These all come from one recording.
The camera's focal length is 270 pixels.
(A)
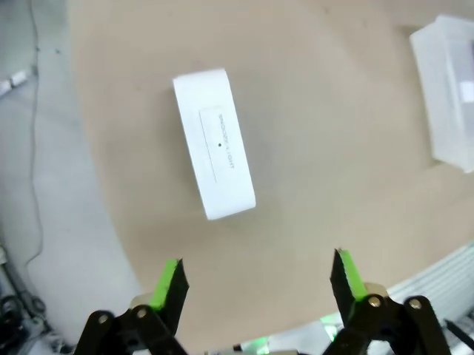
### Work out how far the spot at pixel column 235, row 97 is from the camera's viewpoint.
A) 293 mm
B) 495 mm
A)

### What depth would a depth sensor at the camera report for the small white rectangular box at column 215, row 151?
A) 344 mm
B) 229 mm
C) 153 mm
B)

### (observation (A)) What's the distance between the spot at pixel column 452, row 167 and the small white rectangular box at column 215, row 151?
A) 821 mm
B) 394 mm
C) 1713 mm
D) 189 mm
B)

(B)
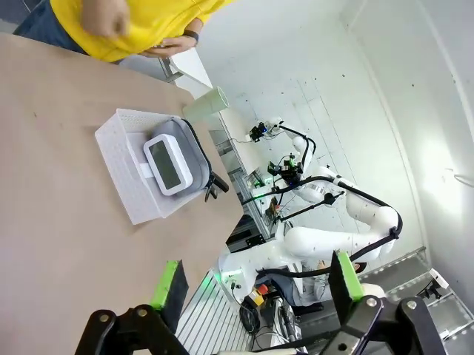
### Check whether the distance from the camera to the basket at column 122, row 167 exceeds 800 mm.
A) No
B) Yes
A)

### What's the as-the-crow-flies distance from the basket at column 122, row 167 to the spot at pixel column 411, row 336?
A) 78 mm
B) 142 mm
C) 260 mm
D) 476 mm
D)

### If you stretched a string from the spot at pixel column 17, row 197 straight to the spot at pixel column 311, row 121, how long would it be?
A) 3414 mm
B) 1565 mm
A)

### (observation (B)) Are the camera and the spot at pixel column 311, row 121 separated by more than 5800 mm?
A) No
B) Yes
A)

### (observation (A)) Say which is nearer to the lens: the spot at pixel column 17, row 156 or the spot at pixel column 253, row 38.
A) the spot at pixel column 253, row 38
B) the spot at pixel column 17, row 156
A)

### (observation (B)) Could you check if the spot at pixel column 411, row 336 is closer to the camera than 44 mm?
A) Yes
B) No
B)

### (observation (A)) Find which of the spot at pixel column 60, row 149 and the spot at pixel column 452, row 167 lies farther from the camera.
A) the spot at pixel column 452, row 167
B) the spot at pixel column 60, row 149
B)

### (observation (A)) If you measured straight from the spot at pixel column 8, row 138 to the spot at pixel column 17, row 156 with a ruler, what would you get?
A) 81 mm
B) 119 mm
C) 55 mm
B)

